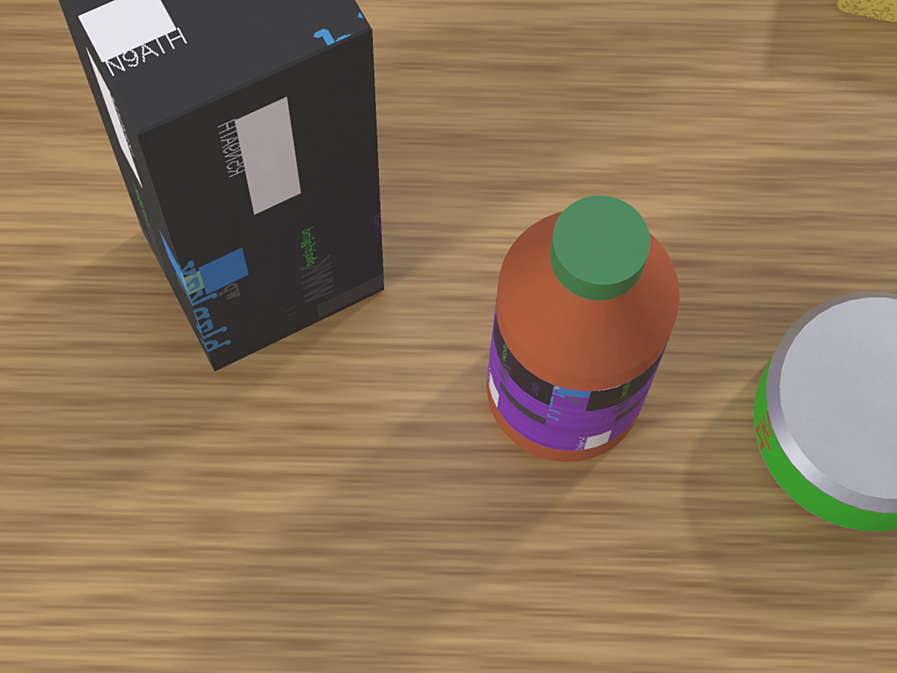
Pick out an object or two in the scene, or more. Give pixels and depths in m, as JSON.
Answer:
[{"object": "bottle", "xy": [579, 329], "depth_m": 0.549}]

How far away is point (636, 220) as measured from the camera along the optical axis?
53.4cm

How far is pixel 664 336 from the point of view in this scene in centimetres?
56.4

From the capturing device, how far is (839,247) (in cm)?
68.4

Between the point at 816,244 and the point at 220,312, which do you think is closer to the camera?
the point at 220,312

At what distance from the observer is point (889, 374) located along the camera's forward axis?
628 mm

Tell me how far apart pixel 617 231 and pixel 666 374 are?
0.143 meters

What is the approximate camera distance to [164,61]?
1.590 ft

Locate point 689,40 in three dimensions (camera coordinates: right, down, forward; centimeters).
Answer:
(10.0, -12.2, 71.6)

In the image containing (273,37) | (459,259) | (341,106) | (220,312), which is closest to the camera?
(273,37)

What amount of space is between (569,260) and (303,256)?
11.7 cm

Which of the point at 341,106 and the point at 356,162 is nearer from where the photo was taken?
the point at 341,106

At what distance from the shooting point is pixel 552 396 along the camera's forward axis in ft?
1.919

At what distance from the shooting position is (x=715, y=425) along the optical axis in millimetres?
657

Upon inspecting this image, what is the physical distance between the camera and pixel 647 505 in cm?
64.6

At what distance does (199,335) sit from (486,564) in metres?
0.136

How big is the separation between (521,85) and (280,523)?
206 millimetres

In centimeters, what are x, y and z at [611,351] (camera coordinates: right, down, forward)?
(5.2, 0.5, 55.5)
